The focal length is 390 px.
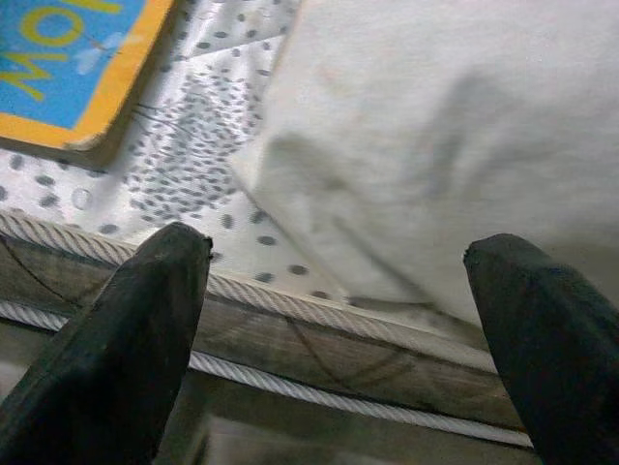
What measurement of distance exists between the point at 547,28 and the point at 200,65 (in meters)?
0.200

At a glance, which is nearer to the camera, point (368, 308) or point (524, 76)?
point (524, 76)

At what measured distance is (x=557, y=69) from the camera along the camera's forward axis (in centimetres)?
11.8

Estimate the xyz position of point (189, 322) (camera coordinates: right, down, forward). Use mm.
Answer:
(-26, 20, 84)

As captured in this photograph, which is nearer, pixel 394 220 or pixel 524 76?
pixel 524 76

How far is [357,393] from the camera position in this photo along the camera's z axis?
0.225 meters

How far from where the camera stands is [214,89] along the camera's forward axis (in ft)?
0.806

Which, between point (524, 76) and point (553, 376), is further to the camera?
point (524, 76)

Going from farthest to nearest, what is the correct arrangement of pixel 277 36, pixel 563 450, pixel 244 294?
pixel 277 36 > pixel 244 294 > pixel 563 450

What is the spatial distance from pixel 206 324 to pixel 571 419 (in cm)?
16.9

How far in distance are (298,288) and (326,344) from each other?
0.104 feet

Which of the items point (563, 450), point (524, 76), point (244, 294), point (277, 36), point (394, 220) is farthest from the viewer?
point (277, 36)

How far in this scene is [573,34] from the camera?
0.382 feet

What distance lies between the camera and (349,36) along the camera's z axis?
0.500ft

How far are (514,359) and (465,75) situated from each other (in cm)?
9.1

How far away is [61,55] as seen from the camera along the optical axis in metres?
0.224

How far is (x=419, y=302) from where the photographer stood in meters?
0.192

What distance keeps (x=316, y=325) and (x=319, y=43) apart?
0.420 feet

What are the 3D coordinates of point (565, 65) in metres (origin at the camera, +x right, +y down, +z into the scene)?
(0.076, -0.049, 0.117)

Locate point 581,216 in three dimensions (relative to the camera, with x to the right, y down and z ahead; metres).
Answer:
(0.090, -0.004, 0.131)

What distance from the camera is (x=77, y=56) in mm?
226

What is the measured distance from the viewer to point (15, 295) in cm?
21.1

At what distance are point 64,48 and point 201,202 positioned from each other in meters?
0.124
